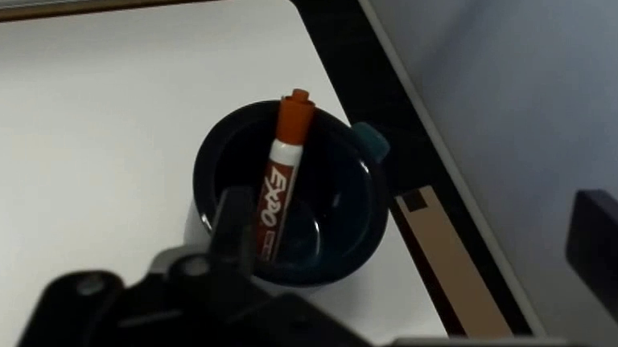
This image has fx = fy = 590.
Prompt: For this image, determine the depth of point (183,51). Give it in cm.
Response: about 43.0cm

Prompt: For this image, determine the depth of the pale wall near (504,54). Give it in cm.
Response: about 112.8cm

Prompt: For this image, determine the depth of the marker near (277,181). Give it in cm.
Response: about 31.7cm

